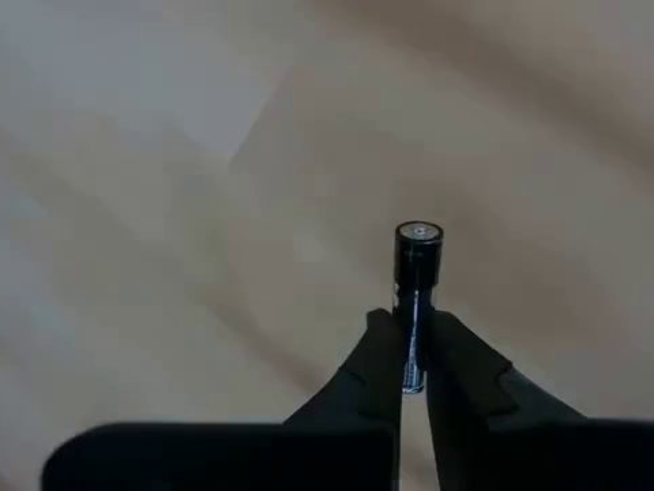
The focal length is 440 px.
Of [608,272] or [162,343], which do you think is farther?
[162,343]

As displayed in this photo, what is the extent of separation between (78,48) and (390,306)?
0.525ft

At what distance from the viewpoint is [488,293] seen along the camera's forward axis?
0.490 ft

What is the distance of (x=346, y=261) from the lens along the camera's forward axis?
162 mm

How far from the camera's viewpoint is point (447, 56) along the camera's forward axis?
14.7cm

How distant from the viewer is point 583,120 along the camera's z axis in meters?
0.137

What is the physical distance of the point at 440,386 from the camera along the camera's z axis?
75mm

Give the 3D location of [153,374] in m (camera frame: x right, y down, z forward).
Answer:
(-0.071, 0.053, 0.188)

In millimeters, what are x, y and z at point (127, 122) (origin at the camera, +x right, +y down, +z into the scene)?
(-78, -49, 181)

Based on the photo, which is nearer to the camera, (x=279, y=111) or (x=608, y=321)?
(x=608, y=321)

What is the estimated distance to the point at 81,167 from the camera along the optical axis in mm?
189

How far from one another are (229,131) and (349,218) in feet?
0.185

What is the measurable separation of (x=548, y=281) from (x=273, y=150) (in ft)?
0.353

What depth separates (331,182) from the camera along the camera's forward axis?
16.1 cm

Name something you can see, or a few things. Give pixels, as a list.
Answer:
- dark battery (418, 266)

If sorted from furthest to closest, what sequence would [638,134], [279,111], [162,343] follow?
[162,343], [279,111], [638,134]

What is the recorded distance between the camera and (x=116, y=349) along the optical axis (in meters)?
0.192

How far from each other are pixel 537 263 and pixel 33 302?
0.207 metres
